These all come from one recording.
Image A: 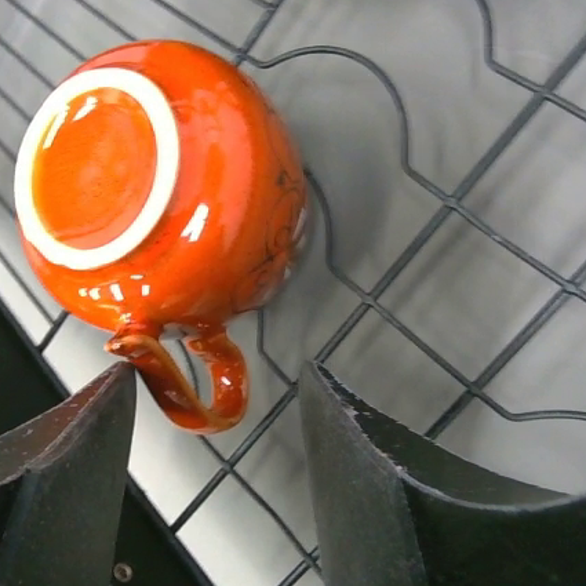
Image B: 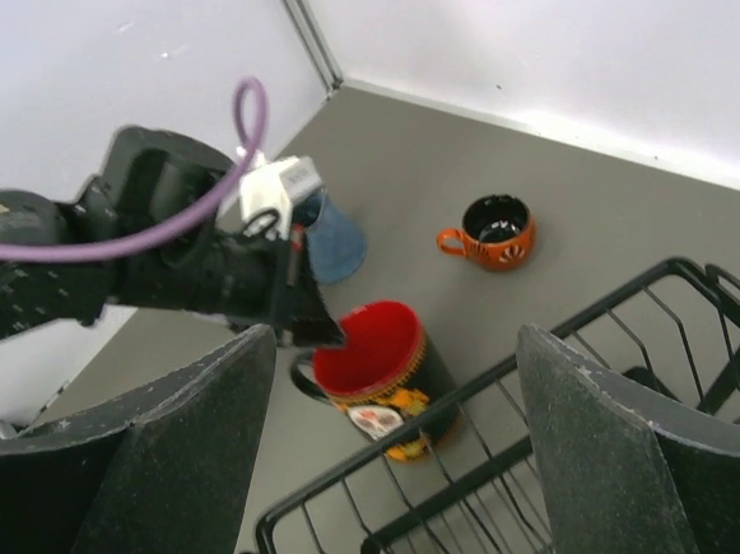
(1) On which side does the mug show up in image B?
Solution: right
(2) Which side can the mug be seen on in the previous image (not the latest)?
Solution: left
